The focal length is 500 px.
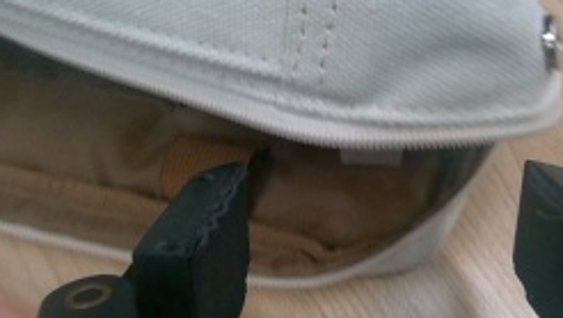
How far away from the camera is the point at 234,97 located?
0.311 ft

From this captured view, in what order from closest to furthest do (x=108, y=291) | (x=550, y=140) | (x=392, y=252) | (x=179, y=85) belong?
(x=108, y=291), (x=179, y=85), (x=392, y=252), (x=550, y=140)

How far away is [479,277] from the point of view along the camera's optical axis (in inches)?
5.32

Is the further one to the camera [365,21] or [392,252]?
[392,252]

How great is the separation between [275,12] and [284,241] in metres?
0.072

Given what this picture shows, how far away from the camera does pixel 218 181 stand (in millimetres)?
93

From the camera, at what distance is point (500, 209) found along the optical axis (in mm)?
142

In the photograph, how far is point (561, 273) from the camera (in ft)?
0.260

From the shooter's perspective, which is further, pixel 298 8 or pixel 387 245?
pixel 387 245

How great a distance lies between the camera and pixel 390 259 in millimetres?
130

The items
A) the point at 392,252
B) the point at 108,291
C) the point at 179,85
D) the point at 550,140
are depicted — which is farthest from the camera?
the point at 550,140

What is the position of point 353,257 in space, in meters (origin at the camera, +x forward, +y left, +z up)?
(0.132, -0.020, -0.026)

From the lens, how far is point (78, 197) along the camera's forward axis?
0.157m

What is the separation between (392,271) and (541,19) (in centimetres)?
8.0

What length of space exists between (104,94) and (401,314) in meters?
0.117

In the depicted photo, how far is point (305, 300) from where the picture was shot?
14.1cm

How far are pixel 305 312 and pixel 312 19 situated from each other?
8.8 cm

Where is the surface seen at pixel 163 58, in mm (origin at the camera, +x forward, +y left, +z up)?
(98, 22, 19)

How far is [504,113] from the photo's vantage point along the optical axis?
81mm

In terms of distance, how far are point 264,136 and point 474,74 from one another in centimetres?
8.2

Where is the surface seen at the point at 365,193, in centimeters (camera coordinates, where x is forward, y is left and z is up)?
(14.1, -2.4, -1.0)

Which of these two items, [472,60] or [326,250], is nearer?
[472,60]

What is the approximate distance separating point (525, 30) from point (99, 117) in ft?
0.437
